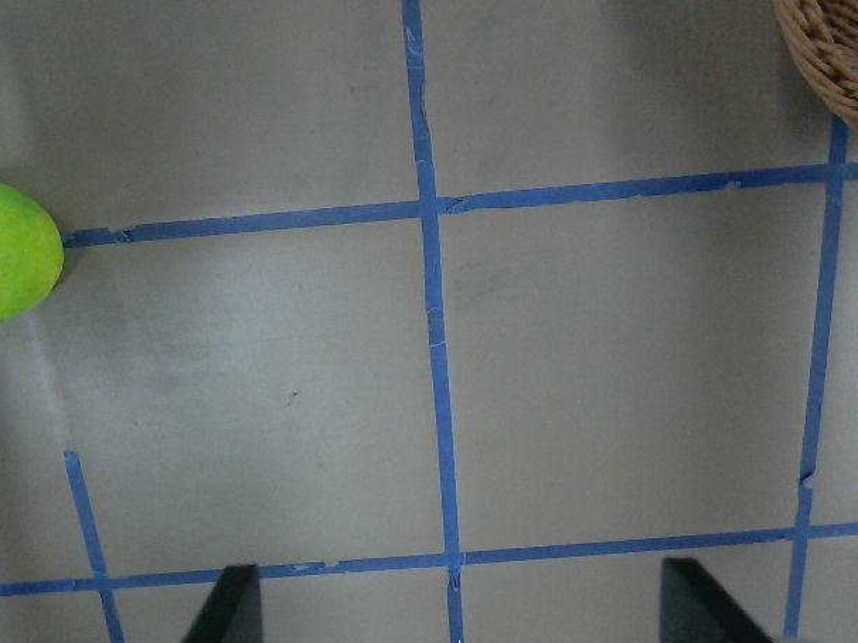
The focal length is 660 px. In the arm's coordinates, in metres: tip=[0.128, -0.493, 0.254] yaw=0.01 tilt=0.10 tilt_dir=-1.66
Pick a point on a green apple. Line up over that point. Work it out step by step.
Green apple: pixel (0, 289)
Spot straight below the gripper: (431, 348)
Error right in the picture ≈ -0.223 m
Error up in the picture ≈ 0.050 m
Picture right, in the arm's axes = (cos(yaw), sin(yaw)) = (cos(0.01), sin(0.01)) = (1.000, 0.010)
Picture up, in the arm's axes = (-sin(yaw), cos(yaw)) = (-0.010, 1.000)
Move = error right × picture right + error up × picture up = -0.223 × (1.000, 0.010) + 0.050 × (-0.010, 1.000) = (-0.224, 0.048) m
Goal = tip + move = (0.128, -0.493) + (-0.224, 0.048) = (-0.096, -0.445) m
Distance to move = √((-0.224)² + 0.048²) = 0.229 m
Lined up already (within 0.02 m)? 0.229 ≥ 0.02, so no
